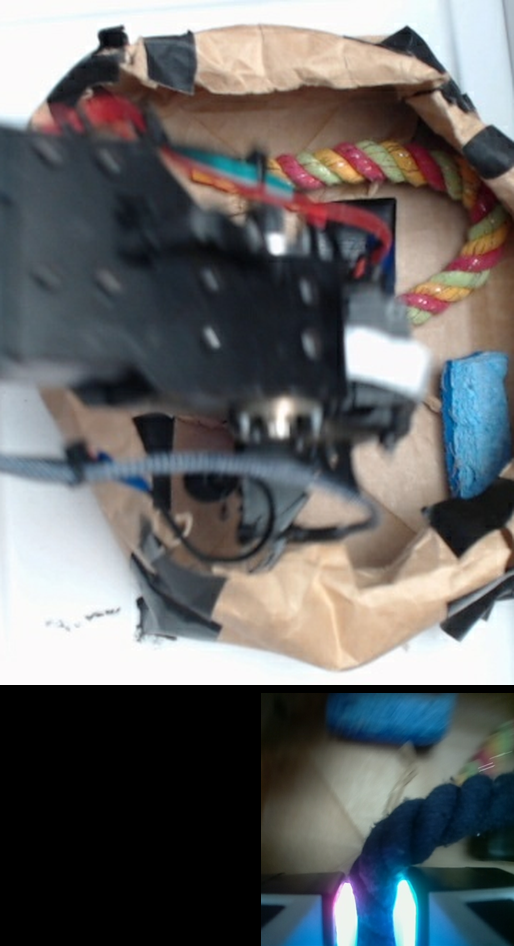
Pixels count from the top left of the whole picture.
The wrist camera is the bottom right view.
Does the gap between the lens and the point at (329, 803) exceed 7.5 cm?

Yes.

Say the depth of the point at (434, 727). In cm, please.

9.6 cm.

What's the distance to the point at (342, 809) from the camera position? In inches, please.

4.5 in.

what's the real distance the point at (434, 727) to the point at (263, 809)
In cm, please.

12.0 cm.

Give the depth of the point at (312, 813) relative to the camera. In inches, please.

4.4 in.

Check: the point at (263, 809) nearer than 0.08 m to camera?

No.

